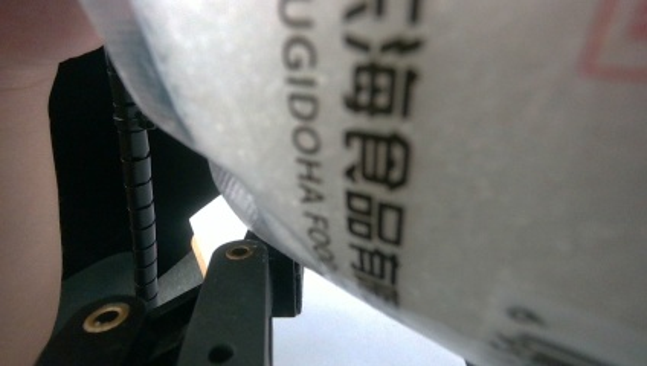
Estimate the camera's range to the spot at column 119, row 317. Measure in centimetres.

Maybe 6.6 centimetres.

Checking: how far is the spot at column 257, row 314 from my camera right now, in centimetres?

The camera is 6.5 centimetres from the spot at column 257, row 314.

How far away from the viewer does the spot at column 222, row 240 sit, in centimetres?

Roughly 34.9 centimetres.

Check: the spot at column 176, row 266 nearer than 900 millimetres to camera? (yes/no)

no

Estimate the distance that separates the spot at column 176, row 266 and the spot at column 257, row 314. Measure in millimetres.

1391 millimetres or so.

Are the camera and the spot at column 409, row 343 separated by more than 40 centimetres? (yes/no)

no

